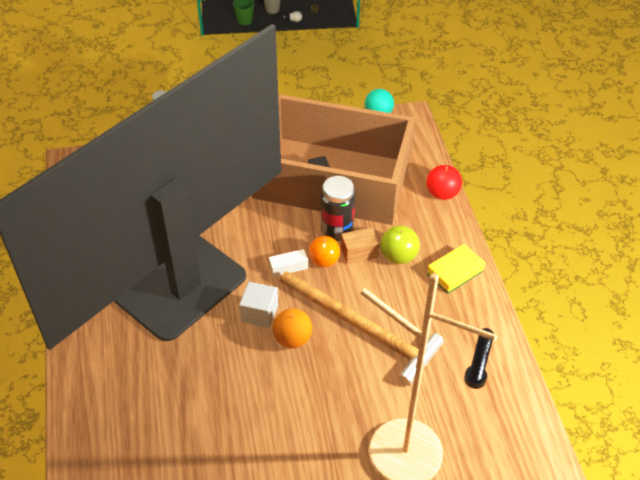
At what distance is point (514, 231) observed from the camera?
291.4 centimetres

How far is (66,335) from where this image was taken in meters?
1.504

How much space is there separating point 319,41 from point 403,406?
2.312m

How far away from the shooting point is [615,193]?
3029mm

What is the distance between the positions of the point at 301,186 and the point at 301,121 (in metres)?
0.195

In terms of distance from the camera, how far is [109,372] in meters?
1.580

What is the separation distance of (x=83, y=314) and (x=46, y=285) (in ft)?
0.424

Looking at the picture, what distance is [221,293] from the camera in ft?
5.522

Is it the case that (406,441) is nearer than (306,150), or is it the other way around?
(406,441)

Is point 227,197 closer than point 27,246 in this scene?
No

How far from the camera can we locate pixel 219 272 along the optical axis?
1.716 meters

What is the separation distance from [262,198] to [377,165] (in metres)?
0.265

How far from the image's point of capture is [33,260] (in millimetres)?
1343

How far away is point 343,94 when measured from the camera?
11.023ft

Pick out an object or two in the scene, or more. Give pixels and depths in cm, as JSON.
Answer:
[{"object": "bolt", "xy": [479, 362], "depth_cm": 118.9}, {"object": "ball", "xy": [379, 101], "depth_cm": 197.2}]

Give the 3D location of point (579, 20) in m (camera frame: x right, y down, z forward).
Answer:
(1.074, -0.909, 3.672)

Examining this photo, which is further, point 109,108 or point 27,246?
point 109,108

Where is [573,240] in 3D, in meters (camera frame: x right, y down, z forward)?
(0.826, 0.002, 2.890)
